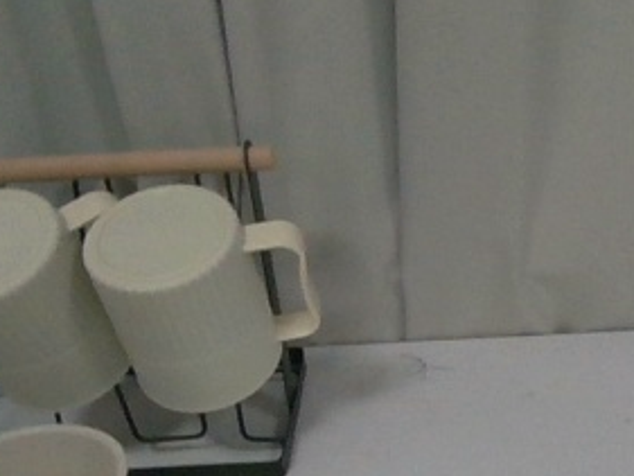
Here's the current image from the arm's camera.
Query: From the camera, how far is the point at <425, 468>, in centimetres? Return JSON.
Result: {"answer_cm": 51.4}
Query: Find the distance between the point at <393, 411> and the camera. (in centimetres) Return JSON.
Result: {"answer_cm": 57.0}
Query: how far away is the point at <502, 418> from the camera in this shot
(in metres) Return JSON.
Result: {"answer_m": 0.547}
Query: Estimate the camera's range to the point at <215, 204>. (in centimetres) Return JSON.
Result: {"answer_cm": 46.3}
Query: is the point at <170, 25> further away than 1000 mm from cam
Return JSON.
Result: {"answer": false}
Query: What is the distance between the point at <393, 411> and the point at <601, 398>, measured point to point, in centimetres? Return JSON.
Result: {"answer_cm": 13.5}
